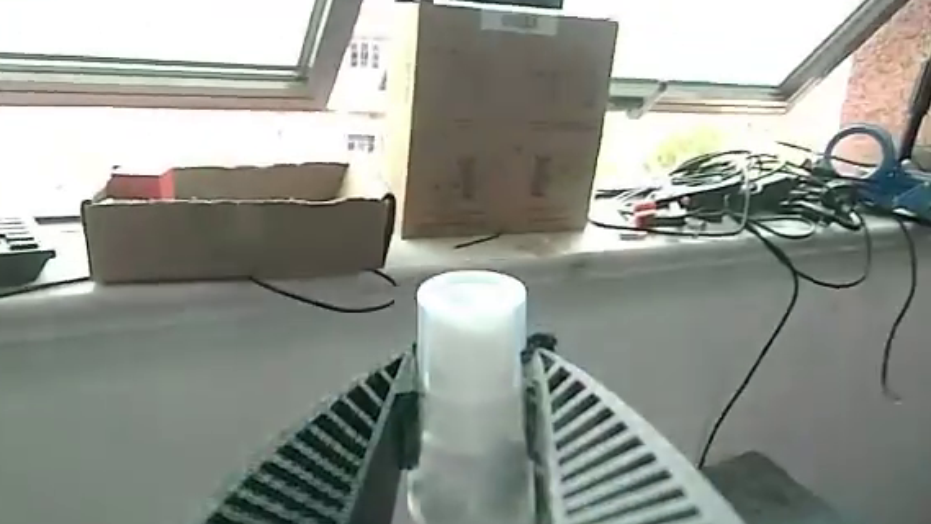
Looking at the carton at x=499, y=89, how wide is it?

17.5cm.

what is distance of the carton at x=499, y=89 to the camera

55.2cm.

